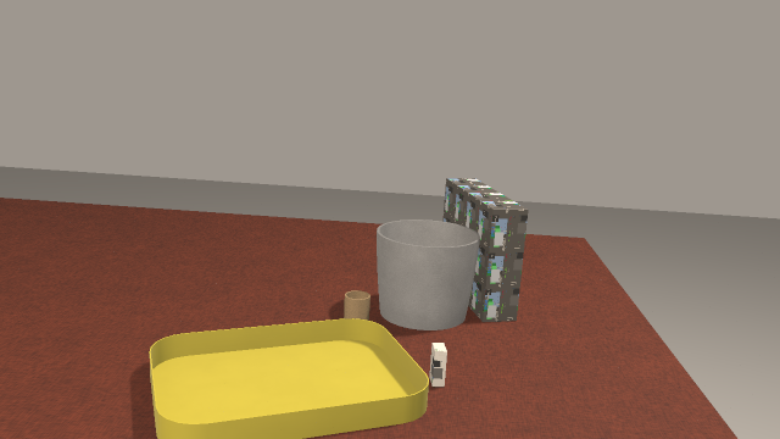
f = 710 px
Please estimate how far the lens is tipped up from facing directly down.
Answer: 76°
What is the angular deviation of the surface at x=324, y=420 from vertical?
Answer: 0°
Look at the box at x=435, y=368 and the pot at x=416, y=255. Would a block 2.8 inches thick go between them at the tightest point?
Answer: yes
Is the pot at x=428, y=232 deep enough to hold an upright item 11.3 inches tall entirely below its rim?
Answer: no
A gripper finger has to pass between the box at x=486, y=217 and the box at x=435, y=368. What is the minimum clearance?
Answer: 8.9 inches
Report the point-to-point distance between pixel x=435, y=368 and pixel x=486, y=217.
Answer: 12.4 inches
